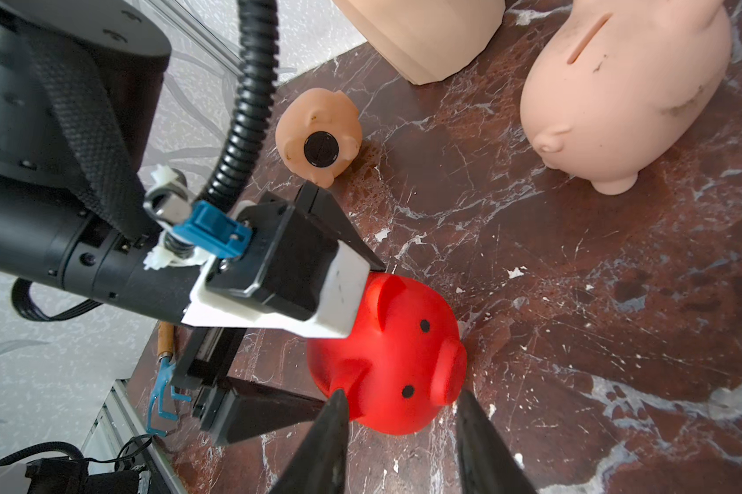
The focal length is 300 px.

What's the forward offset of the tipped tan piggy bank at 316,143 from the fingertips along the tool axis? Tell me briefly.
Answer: Roughly 32.5 cm.
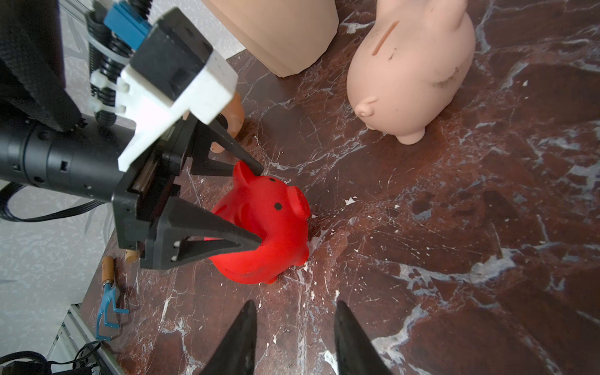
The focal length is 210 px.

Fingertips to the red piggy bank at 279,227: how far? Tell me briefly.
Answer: Approximately 10.6 cm.
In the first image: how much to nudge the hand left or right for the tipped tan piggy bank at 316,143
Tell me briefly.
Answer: Something like 10.9 cm to the left.
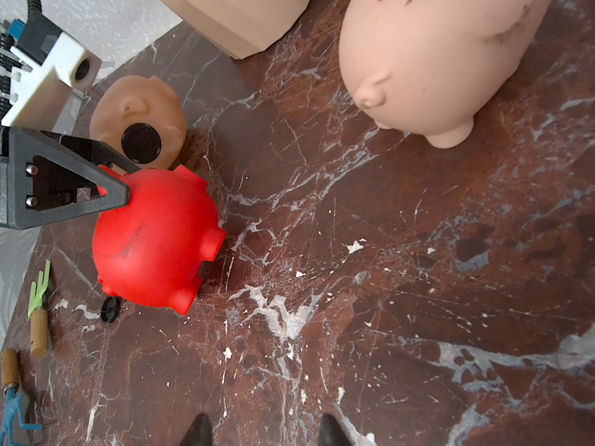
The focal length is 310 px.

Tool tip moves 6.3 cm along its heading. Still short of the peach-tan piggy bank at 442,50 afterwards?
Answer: yes
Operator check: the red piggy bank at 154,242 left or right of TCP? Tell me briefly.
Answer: Confirmed: left.
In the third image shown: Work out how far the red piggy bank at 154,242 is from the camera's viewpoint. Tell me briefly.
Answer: Around 24.2 cm.
